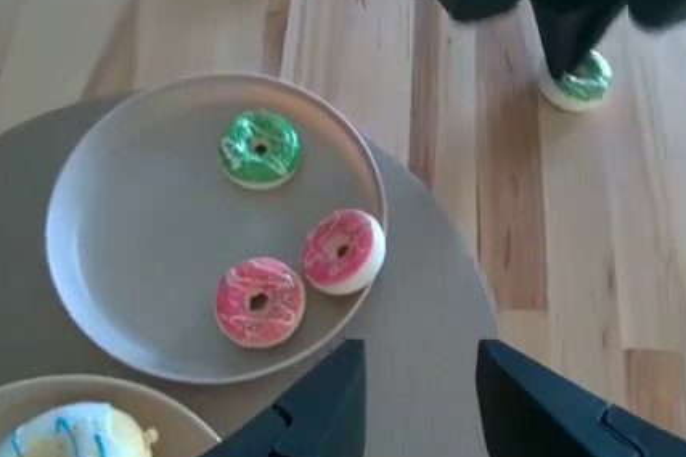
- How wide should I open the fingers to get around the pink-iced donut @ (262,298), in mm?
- Around 47 mm
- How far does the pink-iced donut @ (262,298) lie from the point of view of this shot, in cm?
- Around 28.8 cm
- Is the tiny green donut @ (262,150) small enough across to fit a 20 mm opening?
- No
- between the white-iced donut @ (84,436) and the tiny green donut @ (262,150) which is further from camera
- The tiny green donut
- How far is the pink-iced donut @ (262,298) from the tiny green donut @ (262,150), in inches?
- Around 3.6 in
